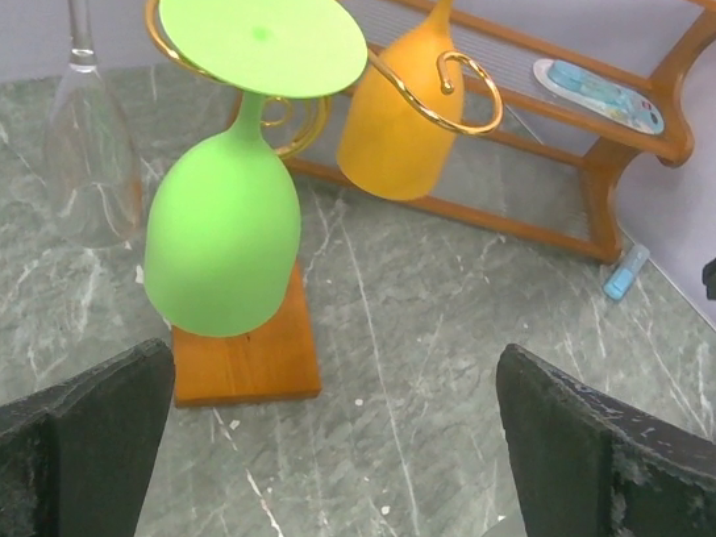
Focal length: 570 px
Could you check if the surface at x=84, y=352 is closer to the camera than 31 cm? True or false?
False
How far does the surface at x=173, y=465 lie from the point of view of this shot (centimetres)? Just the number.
42.8
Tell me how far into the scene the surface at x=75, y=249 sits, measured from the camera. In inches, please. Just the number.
20.2
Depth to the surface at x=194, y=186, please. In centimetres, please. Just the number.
25.2
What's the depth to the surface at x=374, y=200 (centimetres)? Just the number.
66.4
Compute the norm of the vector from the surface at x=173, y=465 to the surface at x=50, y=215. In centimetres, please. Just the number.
26.6
